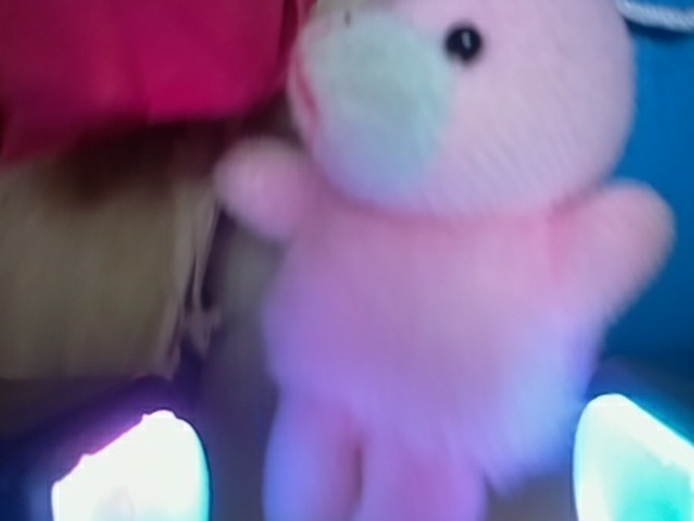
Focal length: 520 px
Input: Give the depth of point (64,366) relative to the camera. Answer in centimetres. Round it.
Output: 9 cm
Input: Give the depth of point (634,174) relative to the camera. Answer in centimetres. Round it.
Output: 7 cm
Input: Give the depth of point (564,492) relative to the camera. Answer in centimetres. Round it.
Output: 9 cm
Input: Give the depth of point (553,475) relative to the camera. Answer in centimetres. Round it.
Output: 9 cm
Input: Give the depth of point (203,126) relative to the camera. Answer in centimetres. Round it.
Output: 8 cm
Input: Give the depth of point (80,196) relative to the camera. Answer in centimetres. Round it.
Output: 8 cm
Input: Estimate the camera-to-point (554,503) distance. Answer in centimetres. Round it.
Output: 9 cm
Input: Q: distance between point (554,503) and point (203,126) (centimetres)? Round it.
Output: 9 cm
